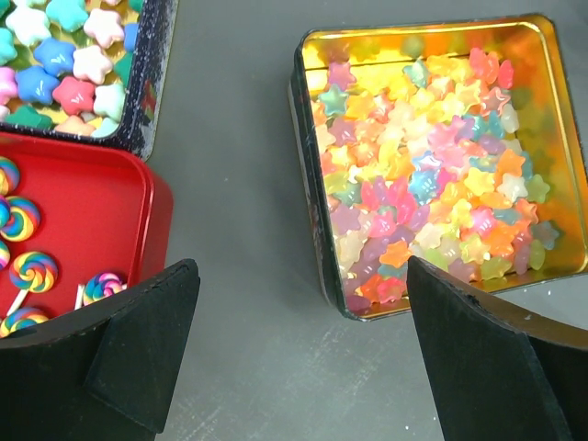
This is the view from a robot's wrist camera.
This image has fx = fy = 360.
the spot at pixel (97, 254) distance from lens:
227 millimetres
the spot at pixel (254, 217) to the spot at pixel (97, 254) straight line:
102 millimetres
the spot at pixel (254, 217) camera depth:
246 millimetres
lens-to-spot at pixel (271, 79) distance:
255 millimetres
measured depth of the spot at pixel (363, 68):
256 millimetres
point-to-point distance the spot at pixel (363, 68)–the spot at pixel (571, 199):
166 millimetres
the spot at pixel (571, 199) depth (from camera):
236 millimetres
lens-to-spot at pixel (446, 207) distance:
251 millimetres
